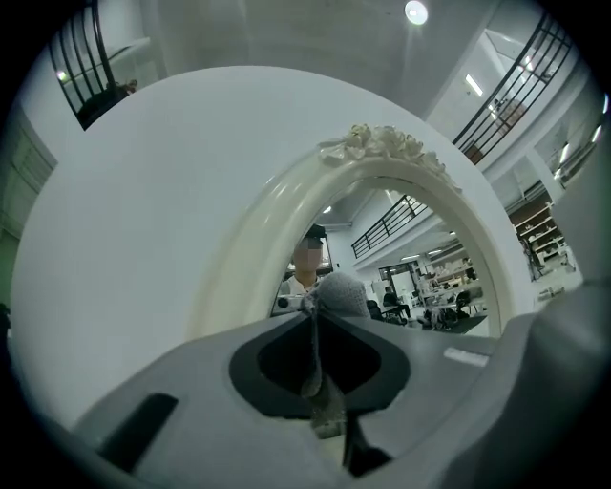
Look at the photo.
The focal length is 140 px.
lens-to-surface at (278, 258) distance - 9.3 cm.
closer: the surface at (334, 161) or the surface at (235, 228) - The surface at (235, 228).
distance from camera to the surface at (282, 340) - 7.3 cm.
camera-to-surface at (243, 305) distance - 7.9 cm.
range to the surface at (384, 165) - 17.7 cm.
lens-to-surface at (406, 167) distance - 19.0 cm.
